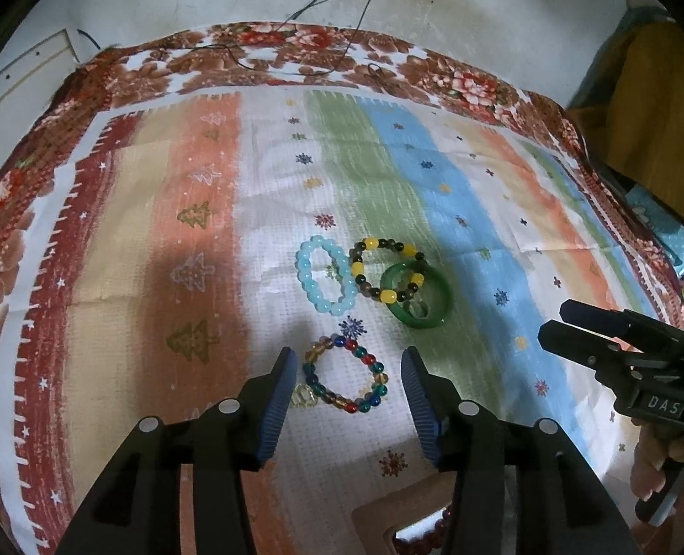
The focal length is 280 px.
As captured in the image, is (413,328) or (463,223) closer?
(413,328)

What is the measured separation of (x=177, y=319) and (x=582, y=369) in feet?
1.552

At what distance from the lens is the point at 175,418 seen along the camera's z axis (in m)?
0.159

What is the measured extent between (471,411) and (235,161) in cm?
34.9

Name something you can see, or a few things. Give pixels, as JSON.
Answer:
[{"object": "thin black cable", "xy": [313, 75]}, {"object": "light blue bead bracelet", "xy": [326, 281]}, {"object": "metal box", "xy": [389, 523]}, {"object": "green bangle", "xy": [417, 295]}, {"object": "yellow cloth", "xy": [654, 112]}, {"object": "yellow-and-dark bead bracelet", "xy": [387, 274]}]

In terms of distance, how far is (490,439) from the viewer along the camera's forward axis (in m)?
0.059

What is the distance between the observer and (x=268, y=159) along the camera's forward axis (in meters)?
0.327

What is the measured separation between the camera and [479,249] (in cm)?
32.7

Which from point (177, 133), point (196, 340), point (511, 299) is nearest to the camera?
point (196, 340)

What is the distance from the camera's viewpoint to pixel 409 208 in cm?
33.5

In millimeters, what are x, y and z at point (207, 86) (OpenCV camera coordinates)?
(-270, -385, 418)

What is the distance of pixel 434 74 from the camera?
0.662m

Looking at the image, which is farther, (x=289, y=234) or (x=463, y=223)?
(x=463, y=223)

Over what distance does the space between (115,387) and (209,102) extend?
46.0 centimetres

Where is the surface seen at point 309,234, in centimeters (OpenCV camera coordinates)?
(-3.2, -4.3, 27.7)

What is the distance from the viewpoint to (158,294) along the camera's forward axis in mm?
208

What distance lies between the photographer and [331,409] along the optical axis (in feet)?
0.632

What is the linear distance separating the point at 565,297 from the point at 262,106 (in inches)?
22.66
